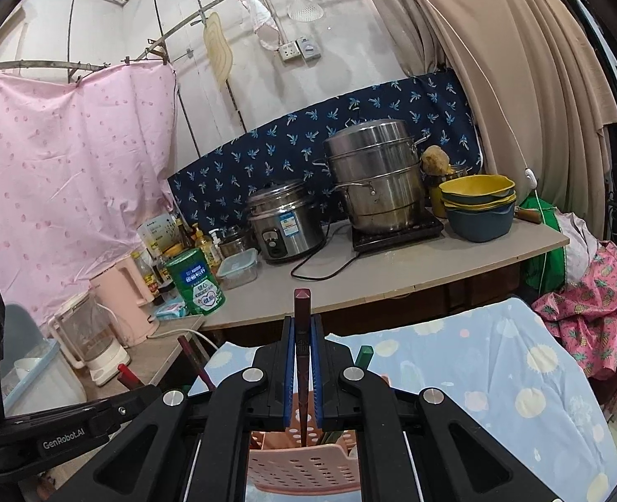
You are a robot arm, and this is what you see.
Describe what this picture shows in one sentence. A black gripper holds a dark brown stick over a pink basket on a table with a light blue polka-dot cover, with pots, basins, bottles and a blender on the kitchen counter behind it.
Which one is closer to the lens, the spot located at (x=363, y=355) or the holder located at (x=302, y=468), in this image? the spot located at (x=363, y=355)
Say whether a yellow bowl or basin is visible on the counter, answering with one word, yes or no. Yes
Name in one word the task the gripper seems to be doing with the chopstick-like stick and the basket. Sorting
